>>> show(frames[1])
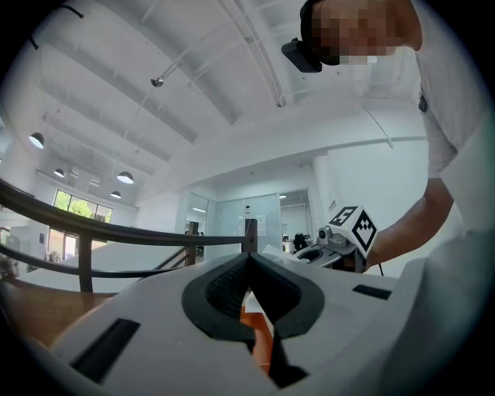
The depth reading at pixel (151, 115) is 2.35 m.
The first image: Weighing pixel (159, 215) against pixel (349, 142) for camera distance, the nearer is pixel (349, 142).
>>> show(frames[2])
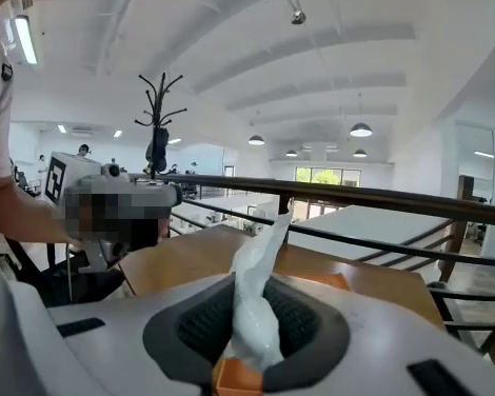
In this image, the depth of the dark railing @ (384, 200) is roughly 0.50 m.
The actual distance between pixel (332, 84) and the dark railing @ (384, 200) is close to 4.82 m.
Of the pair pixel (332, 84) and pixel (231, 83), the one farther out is pixel (231, 83).
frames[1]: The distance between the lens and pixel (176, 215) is 3.25 m.
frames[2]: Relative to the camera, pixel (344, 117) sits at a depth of 5.17 m.
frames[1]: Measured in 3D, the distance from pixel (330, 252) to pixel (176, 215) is 3.91 m.
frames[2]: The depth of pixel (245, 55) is 3.11 m.
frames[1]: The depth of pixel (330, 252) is 0.17 m.
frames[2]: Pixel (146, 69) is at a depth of 3.13 m.
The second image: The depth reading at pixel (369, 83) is 3.17 m.
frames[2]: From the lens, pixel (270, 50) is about 2.87 m away.
